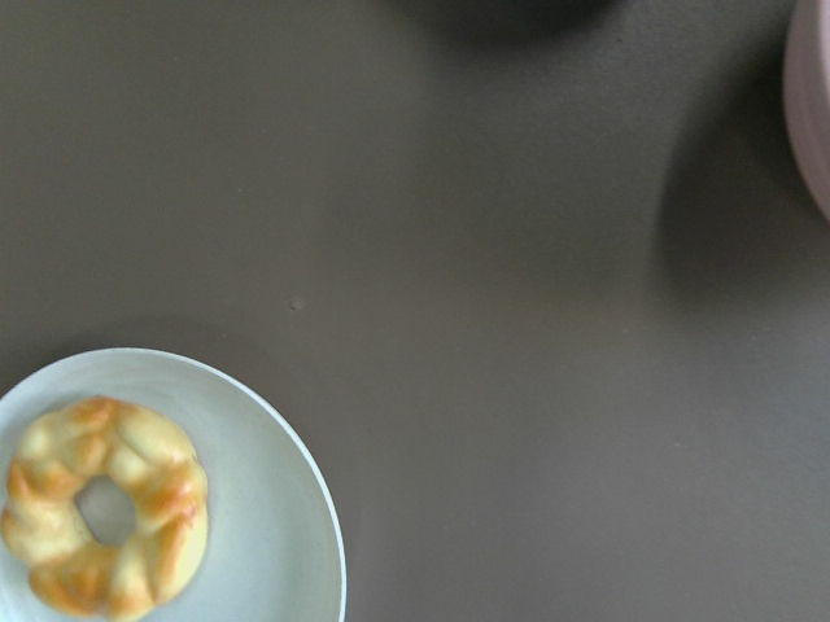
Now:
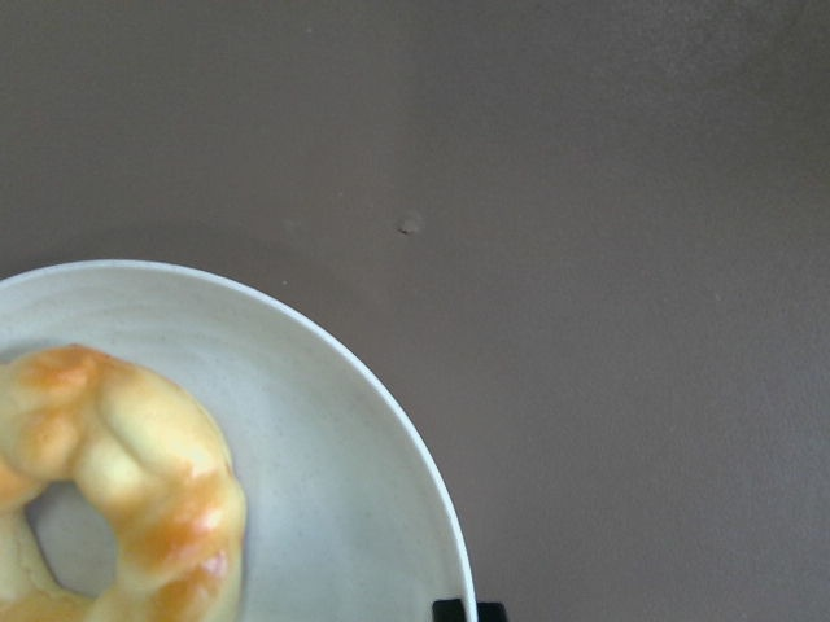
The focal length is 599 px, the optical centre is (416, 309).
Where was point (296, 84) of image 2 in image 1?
[209, 198]
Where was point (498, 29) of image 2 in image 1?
[322, 176]
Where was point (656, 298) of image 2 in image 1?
[402, 328]
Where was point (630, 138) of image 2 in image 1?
[390, 241]
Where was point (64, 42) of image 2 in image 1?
[66, 160]
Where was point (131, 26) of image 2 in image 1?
[109, 155]
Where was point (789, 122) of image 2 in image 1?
[469, 238]
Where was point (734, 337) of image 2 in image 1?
[441, 350]
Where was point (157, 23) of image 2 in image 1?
[126, 155]
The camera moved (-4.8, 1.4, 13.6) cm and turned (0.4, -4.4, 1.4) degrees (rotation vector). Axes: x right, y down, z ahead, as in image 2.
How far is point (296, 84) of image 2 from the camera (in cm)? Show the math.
In image 1: (209, 198)
Lens distortion: small
Corrected for the turn = (209, 198) rotated by (-0.4, 4.4, -1.4) degrees = (257, 209)
Parallax in y = 209 - 84 = 125 px
Pixels from centre = 209 - 309 = -100 px
Depth = (focal length · move down - pixels from centre · move ahead) / parallax = (599 · 1.4 - (-100) · 13.6) / 125 = (838.6 - (-1360)) / 125 = 2198.6 / 125 = 17.6 cm
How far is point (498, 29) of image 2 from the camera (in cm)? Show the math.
In image 1: (322, 176)
Lens distortion: small
Corrected for the turn = (322, 176) rotated by (-0.4, 4.4, -1.4) degrees = (366, 183)
Parallax in y = 183 - 29 = 154 px
Pixels from centre = 183 - 309 = -126 px
Depth = (focal length · move down - pixels from centre · move ahead) / parallax = (599 · 1.4 - (-126) · 13.6) / 154 = (838.6 - (-1713.6)) / 154 = 2552.2 / 154 = 16.6 cm
